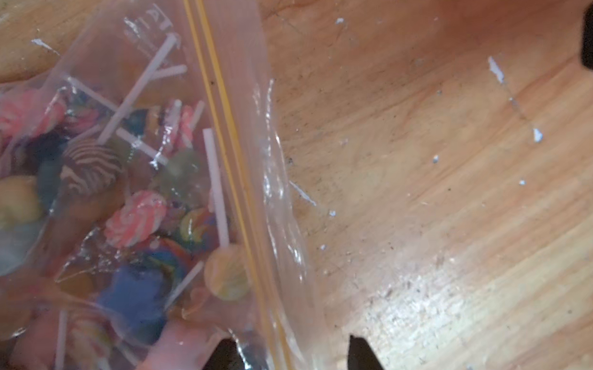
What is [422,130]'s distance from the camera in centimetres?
14.8

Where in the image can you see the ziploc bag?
[47,202]

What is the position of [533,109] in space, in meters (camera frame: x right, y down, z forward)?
(0.108, -0.032, 0.148)

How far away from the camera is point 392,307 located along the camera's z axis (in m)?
0.147

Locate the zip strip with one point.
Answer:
[231, 152]

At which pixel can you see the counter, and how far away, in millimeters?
(519, 241), 147 millimeters

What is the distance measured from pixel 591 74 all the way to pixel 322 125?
0.125 metres

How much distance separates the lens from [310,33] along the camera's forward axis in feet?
0.484

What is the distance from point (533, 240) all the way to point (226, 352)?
5.49 inches

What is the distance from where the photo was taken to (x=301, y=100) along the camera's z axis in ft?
0.483

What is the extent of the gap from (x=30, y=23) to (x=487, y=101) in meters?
0.215

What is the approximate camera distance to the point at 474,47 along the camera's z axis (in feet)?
0.487

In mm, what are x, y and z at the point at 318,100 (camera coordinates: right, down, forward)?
(10, -37, 147)

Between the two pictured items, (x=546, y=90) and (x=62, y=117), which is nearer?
(x=62, y=117)

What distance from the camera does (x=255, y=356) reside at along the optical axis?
0.466 ft

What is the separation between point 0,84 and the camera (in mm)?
135

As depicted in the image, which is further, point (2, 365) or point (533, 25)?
point (533, 25)

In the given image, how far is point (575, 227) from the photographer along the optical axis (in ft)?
0.484

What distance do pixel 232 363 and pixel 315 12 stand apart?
13.7 cm
